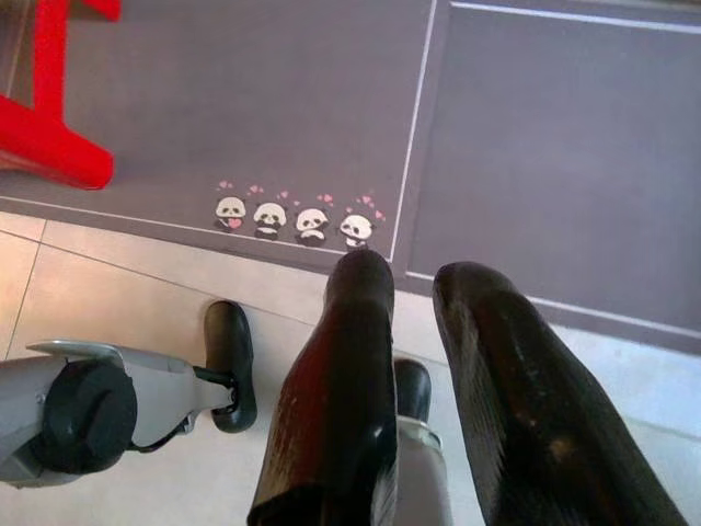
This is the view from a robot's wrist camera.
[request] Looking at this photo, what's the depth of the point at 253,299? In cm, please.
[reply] 65.5 cm
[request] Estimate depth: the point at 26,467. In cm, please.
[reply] 30.1 cm
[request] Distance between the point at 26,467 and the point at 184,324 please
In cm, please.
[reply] 37.3 cm
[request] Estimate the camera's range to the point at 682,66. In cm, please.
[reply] 57.9 cm
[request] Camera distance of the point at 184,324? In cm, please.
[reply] 67.1 cm
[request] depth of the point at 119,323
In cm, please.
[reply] 68.8 cm
